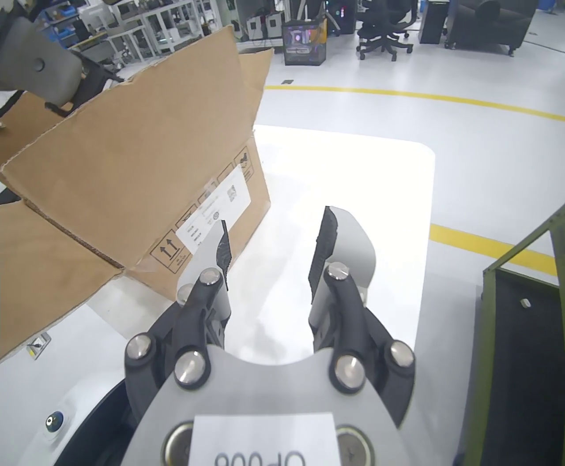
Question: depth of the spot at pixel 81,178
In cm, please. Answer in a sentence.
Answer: The spot at pixel 81,178 is at a depth of 13.6 cm.

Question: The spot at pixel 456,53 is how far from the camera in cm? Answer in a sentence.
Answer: From the viewpoint of this photo, the spot at pixel 456,53 is 220.2 cm away.

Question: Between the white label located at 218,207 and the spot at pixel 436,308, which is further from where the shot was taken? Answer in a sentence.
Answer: Seen from the camera, of the spot at pixel 436,308 and the white label located at 218,207 the further one is the spot at pixel 436,308.

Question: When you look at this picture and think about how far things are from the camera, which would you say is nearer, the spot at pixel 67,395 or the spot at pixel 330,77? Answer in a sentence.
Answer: Depth-wise, of the spot at pixel 67,395 and the spot at pixel 330,77, the nearer is the spot at pixel 67,395.

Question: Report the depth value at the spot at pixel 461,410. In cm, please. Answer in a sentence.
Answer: The distance from the camera to the spot at pixel 461,410 is 58.1 cm.

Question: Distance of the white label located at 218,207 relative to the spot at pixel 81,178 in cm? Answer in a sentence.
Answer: The distance from the spot at pixel 81,178 to the white label located at 218,207 is 15.0 cm.

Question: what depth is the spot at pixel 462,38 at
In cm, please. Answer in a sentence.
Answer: The camera is separated from the spot at pixel 462,38 by 216.7 cm.

